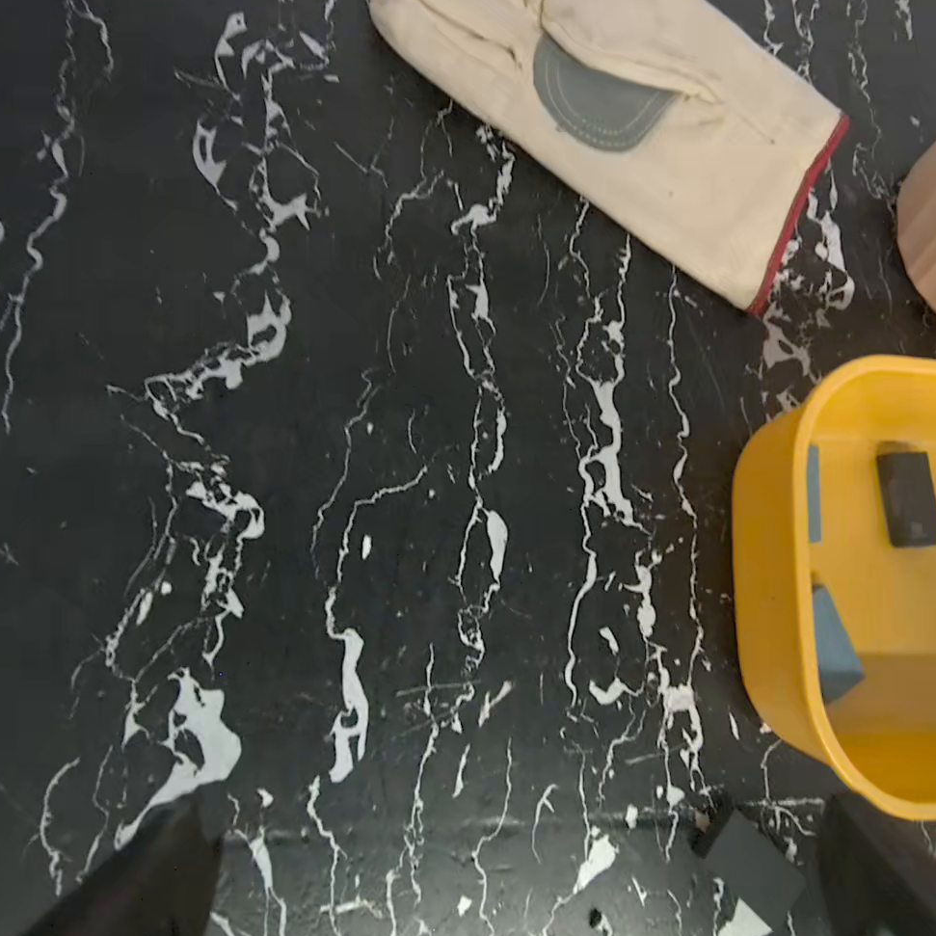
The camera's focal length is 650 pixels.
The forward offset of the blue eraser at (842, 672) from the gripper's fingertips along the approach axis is 15.8 centimetres.
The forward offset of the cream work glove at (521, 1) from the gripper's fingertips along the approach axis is 30.7 centimetres.
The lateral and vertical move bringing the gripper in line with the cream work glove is 0.1 centimetres left and 13.3 centimetres up.
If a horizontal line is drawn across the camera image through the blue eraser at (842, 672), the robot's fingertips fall below it.
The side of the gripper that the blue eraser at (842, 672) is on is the right.
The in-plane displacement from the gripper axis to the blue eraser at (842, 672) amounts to 14.4 centimetres right and 12.2 centimetres down.
